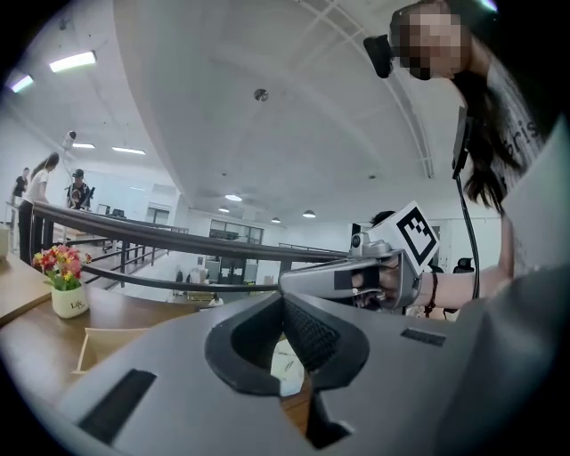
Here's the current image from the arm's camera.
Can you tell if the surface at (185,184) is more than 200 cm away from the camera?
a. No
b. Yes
b. Yes
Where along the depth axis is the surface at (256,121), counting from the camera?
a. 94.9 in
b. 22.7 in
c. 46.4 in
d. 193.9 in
a. 94.9 in
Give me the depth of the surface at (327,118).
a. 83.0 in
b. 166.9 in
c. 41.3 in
a. 83.0 in
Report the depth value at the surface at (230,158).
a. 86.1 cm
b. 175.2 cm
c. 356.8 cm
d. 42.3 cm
c. 356.8 cm
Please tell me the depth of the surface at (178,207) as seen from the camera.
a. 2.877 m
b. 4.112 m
b. 4.112 m
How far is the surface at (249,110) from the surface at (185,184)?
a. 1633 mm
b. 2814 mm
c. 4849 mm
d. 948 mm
b. 2814 mm
